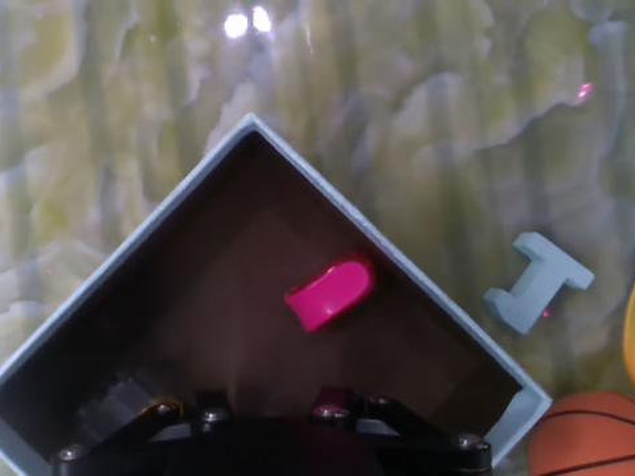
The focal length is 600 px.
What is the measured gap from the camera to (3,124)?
10.57 inches

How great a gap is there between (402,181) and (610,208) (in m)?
0.10

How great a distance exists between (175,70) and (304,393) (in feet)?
0.53

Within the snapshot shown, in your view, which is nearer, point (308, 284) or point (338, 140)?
point (308, 284)

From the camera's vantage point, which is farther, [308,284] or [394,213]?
[394,213]

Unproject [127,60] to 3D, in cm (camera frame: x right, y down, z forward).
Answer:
(-8.8, -8.3, 27.3)

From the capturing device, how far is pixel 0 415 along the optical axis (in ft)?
0.67

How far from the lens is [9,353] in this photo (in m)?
0.27

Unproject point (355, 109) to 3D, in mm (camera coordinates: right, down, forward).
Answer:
(18, -60, 281)

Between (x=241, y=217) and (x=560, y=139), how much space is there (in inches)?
6.03

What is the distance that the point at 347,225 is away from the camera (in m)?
0.27

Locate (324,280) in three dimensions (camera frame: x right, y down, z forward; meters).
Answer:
(0.003, 0.017, 0.240)

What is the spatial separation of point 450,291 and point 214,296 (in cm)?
10.9

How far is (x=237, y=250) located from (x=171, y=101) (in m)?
0.08

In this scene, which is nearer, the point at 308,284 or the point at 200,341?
the point at 308,284

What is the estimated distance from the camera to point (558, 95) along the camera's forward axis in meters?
0.29

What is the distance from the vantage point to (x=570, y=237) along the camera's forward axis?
0.940 feet

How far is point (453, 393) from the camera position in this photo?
0.920ft

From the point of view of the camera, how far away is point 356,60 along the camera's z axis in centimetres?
28.1

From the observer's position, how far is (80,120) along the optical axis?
271 mm

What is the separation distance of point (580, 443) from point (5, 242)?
0.26 m
